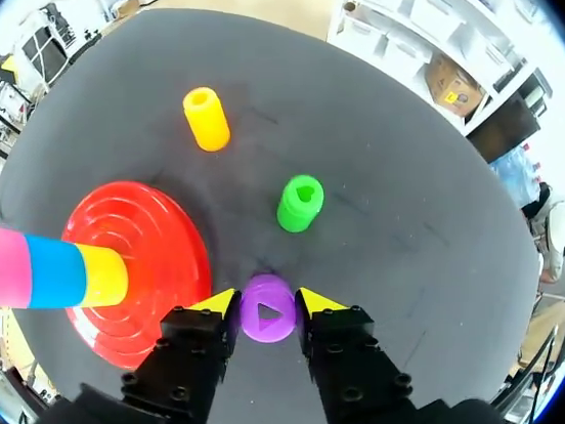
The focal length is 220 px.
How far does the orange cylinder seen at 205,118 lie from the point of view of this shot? About 14.7 centimeters.
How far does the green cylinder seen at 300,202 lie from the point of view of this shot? About 12.6 centimeters.
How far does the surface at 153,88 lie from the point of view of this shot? About 20.3 centimeters.
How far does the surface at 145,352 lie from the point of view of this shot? About 11.7 centimeters.
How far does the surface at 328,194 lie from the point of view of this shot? About 18.0 centimeters.
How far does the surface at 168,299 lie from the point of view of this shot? About 13.0 centimeters.
